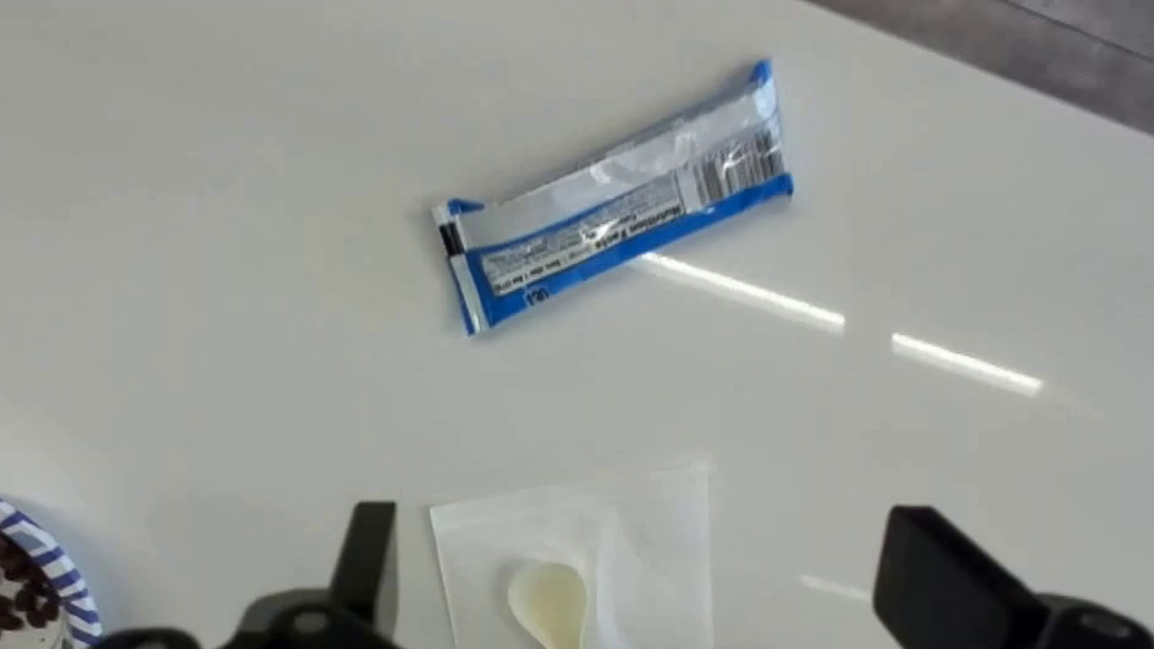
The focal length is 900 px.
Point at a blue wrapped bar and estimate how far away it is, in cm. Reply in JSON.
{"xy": [619, 202], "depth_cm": 32.9}
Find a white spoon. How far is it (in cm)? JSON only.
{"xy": [551, 605], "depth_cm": 41.4}
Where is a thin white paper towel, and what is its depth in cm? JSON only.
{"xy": [661, 550], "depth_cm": 40.5}
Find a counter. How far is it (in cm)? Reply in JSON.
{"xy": [193, 243], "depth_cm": 34.2}
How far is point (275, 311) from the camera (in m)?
0.354
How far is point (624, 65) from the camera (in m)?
0.324
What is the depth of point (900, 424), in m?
0.386
